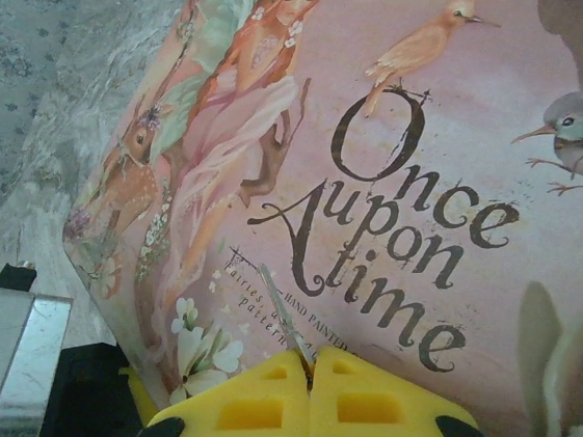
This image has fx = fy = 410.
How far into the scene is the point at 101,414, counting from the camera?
The estimated depth of the point at 101,414 from the camera is 6.0 inches.

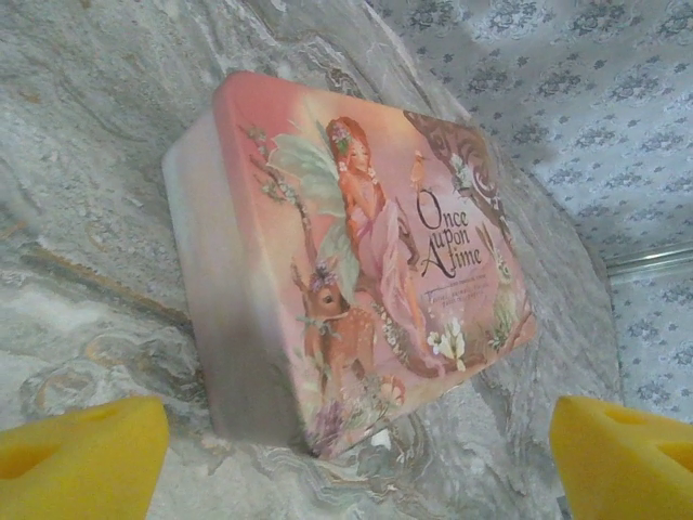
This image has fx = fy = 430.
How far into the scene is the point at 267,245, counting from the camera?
The estimated depth of the point at 267,245 from the camera is 7.2 inches.

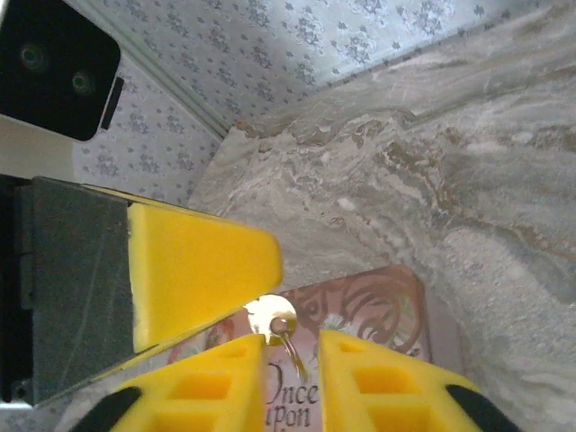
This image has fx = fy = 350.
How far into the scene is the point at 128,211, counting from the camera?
The estimated depth of the point at 128,211 from the camera is 3.3 inches.

